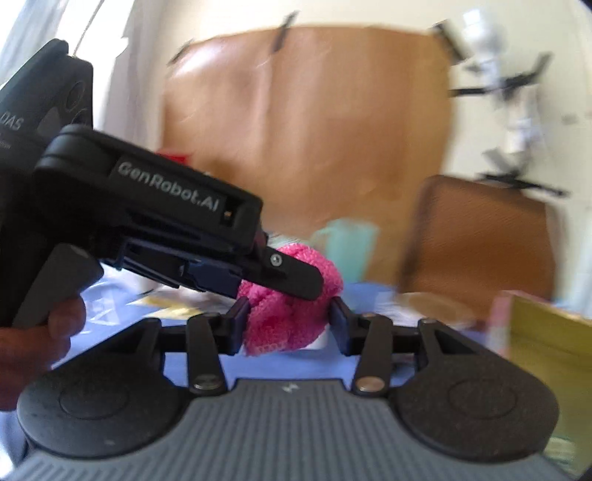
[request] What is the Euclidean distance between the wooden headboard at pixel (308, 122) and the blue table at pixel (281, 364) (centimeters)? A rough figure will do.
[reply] about 49 centimetres
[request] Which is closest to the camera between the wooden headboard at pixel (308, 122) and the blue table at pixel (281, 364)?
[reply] the blue table
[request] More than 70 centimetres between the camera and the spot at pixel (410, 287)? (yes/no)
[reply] no
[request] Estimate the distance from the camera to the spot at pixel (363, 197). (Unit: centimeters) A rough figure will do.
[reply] about 54 centimetres
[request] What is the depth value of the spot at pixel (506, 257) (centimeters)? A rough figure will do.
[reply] about 41 centimetres
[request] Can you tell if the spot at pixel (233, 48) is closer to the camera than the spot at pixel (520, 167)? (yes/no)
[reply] no
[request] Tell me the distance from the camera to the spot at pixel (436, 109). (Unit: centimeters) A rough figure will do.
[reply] about 44 centimetres
